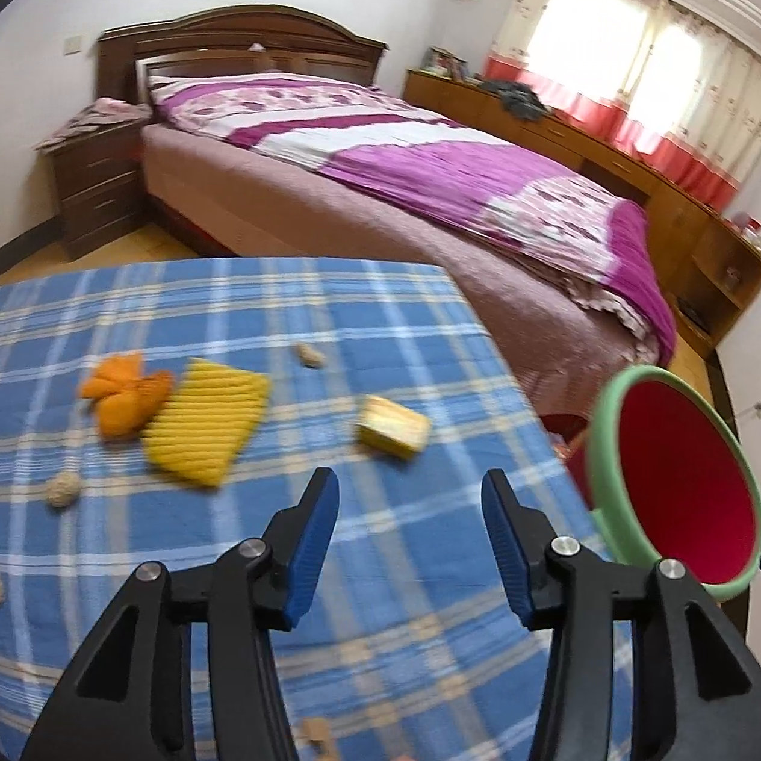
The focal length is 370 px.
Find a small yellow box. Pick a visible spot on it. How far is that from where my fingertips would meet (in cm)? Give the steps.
Where the fingertips would meet: at (413, 478), depth ≈ 13.1 cm
Small yellow box: at (395, 433), depth ≈ 22.2 cm
Ahead = object depth - fingertip depth = 22.2 - 13.1 = 9.1 cm
Right of the fingertips ≈ -1.1 cm
Down from the fingertips ≈ -0.4 cm
Distance = √(ahead² + right² + down²) = √(9.1² + (-1.1)² + (-0.4)²) = 9.2 cm
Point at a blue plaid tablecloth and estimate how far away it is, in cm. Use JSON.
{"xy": [203, 521], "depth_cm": 16.6}
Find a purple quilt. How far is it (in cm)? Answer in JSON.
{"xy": [419, 183], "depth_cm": 74.9}
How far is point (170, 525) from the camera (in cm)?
15.7
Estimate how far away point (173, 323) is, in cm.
24.8
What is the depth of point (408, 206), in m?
0.731
